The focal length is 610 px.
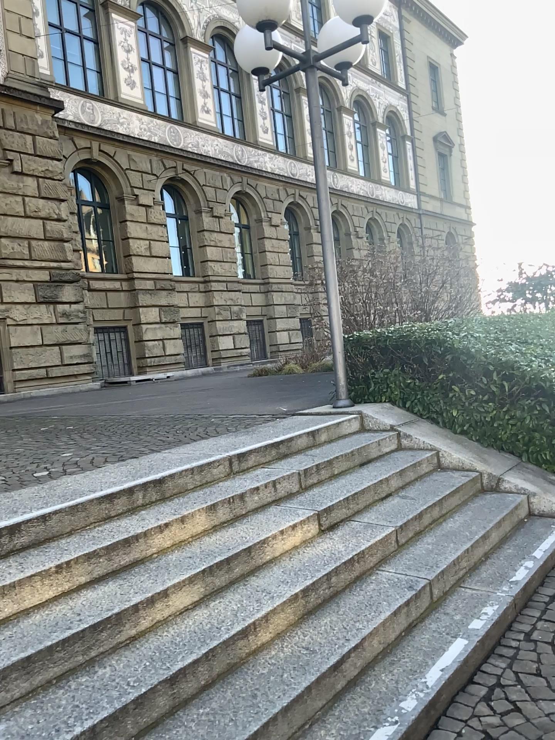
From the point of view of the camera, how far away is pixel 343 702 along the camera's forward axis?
7.99 ft

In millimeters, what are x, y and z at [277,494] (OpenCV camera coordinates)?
(8, 833, 3865)

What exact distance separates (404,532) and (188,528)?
4.39 feet

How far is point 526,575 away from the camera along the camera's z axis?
3445 millimetres

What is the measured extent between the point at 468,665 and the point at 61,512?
2050mm

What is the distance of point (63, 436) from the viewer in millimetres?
4992

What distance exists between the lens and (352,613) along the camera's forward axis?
2877mm

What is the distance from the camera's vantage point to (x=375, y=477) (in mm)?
4309

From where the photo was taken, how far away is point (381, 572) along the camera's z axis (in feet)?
10.8

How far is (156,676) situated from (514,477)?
340 centimetres

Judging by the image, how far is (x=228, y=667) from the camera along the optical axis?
8.02 feet

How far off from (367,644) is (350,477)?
1671mm

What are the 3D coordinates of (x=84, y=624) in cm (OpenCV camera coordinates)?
(-74, 101, 237)

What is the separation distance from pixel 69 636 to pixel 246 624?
0.71 meters

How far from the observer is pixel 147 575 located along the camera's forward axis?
2.77 meters

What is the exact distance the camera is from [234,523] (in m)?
3.43

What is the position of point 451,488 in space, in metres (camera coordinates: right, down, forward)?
(1.24, 0.90, 4.36)
